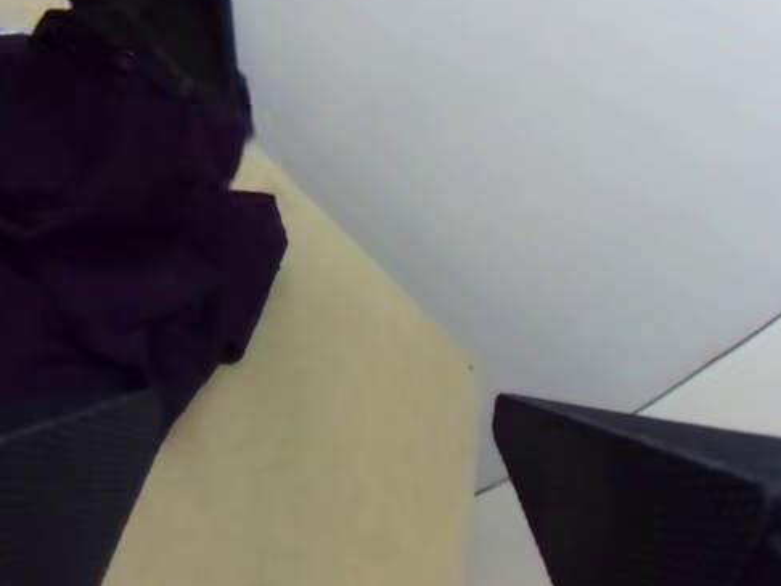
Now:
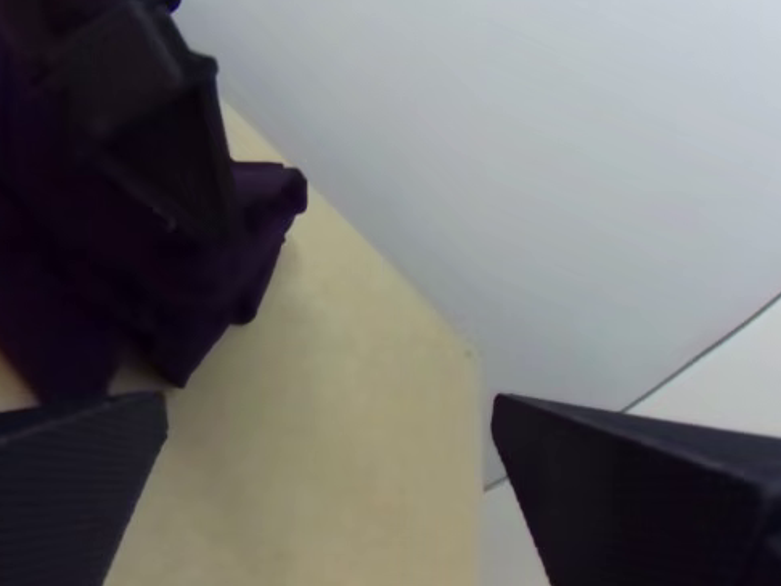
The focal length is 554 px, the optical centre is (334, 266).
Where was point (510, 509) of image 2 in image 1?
[511, 507]
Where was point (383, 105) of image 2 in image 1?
[387, 113]
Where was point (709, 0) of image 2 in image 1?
[726, 6]
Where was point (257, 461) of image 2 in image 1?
[242, 497]
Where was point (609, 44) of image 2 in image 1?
[620, 51]
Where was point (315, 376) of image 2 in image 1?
[305, 406]
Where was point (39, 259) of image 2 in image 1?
[26, 325]
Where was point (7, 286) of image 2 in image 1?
out of view
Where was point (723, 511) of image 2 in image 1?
on the gripper
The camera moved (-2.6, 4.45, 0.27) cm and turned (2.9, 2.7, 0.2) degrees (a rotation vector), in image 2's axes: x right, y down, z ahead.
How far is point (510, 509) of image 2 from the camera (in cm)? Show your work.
Match in image 1: (511, 507)
Lens distortion: too large to triangulate
Depth by eye: about 89.6 cm
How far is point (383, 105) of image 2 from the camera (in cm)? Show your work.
Match in image 1: (387, 113)
Lens distortion: small
Without the rotation = (387, 113) rotated by (-2.9, -2.7, -0.2) degrees = (360, 143)
Disparity in y = 143 - 105 = 38 px
Pixels from centre = 143 - 266 = -123 px
Depth = (focal length * move down - pixels from centre * move ahead) / disparity = (554 * 4.45 - (-123) * 0.27) / 38 = (2465.3 - (-33.21)) / 38 = 2498.51 / 38 = 65.8 cm
